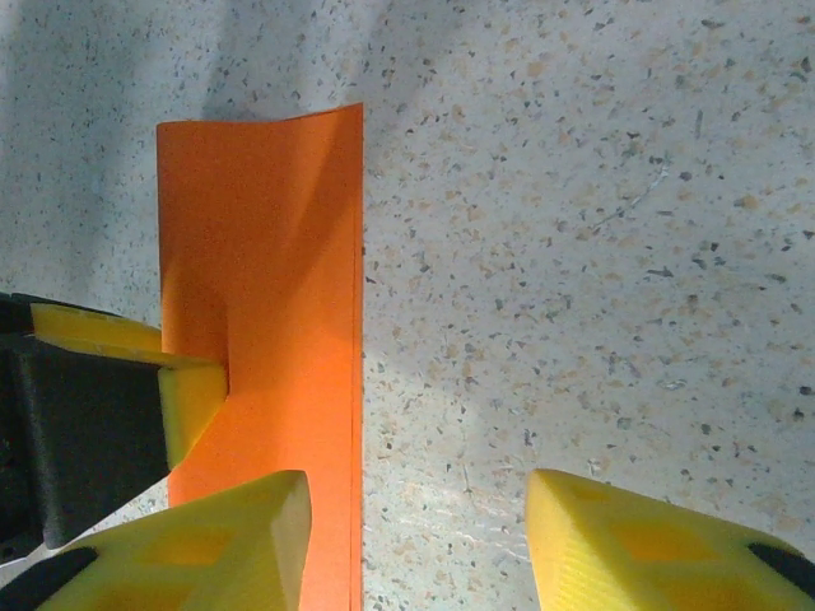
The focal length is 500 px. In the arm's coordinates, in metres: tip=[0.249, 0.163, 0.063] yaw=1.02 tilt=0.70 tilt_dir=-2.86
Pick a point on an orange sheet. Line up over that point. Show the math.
Orange sheet: pixel (261, 197)
Going straight down, the gripper lands at: (519, 431)
Offset right in the picture ≈ -0.097 m
Offset up in the picture ≈ 0.076 m
Picture right, in the arm's axes = (cos(yaw), sin(yaw)) = (cos(1.02), sin(1.02)) = (0.523, 0.852)
Picture up, in the arm's axes = (-sin(yaw), cos(yaw)) = (-0.852, 0.523)
Move = offset right · picture right + offset up · picture up = -0.097 · (0.523, 0.852) + 0.076 · (-0.852, 0.523) = (-0.115, -0.043) m
Target = tip + move = (0.249, 0.163) + (-0.115, -0.043) = (0.134, 0.120) m
Length of the move = √((-0.115)² + (-0.043)²) = 0.123 m
Lined up to begin with (within 0.02 m)? 0.123 ≥ 0.02, so no
